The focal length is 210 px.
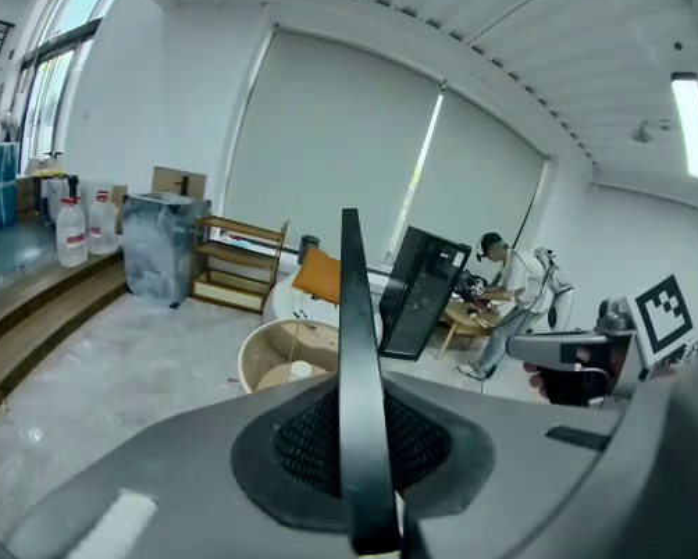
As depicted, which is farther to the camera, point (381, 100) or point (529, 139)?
point (529, 139)

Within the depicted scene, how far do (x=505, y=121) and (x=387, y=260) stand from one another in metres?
2.116

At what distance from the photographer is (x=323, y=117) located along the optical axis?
156.8 centimetres

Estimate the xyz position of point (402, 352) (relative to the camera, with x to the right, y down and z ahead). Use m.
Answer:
(0.440, 0.606, 1.663)

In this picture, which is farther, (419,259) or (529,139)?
(529,139)

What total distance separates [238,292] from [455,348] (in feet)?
7.160

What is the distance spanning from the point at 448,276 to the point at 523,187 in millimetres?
1928

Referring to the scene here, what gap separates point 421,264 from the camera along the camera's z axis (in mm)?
1376

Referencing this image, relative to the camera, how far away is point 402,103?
1.567 meters

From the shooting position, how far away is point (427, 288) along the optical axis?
1.451 meters

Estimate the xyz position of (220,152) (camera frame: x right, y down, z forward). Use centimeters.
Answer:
(-107.2, -104.7, 141.3)

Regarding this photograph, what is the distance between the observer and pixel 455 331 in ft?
5.667

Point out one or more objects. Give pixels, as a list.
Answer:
- black strip (352,319)

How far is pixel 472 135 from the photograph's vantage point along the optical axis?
1.730 metres

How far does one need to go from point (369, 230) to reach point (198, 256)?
1.584 meters

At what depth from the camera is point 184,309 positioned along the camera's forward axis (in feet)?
4.570

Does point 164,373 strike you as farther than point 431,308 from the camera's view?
No

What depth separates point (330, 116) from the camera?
1568 millimetres
